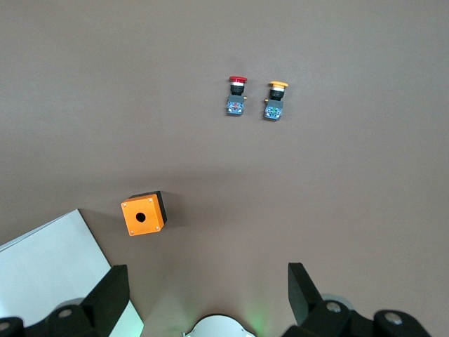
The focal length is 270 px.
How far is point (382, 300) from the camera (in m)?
0.668
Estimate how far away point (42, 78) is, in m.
0.601
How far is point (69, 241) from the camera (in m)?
0.578
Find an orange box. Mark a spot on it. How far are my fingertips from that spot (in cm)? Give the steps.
Where the fingertips would meet: pixel (208, 268), depth ≈ 16.4 cm
Orange box: pixel (144, 210), depth ≈ 58.3 cm
Forward = object depth − fingertip depth = 58.3 − 16.4 = 41.9 cm
Right of the fingertips ≈ -16.5 cm
Down from the fingertips ≈ 2.9 cm
Distance = √(forward² + right² + down²) = √(41.9² + (-16.5)² + 2.9²) = 45.1 cm
